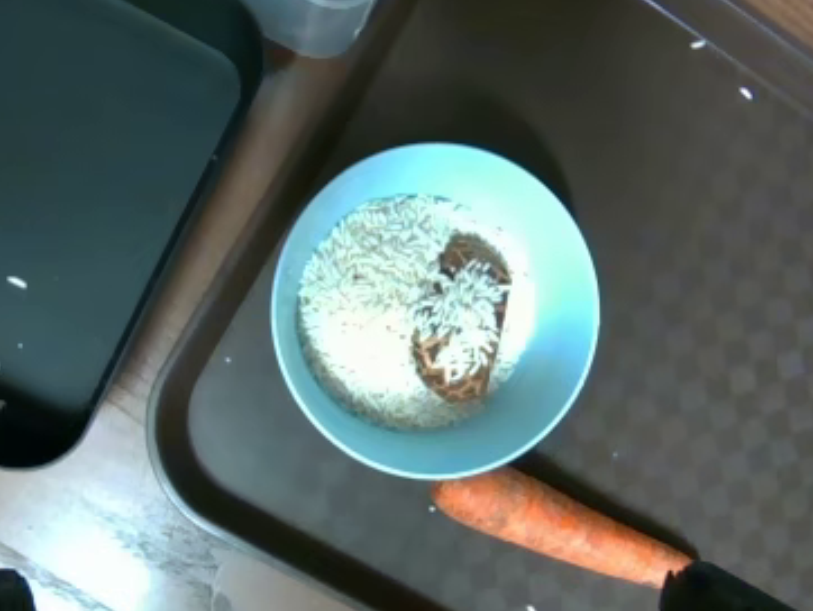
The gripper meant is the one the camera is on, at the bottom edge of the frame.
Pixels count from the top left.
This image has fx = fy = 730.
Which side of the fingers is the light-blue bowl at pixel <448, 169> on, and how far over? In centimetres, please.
3.7 to the right
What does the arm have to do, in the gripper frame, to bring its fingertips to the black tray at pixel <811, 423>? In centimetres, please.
21.2 to the right, 10.6 down and 21.4 forward
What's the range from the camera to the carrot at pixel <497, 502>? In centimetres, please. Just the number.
28.6
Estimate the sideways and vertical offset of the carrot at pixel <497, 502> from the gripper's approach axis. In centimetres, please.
5.8 to the right and 10.8 down
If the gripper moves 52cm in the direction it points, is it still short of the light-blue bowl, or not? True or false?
False
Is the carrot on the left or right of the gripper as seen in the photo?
right
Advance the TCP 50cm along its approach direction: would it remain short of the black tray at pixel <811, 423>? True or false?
False
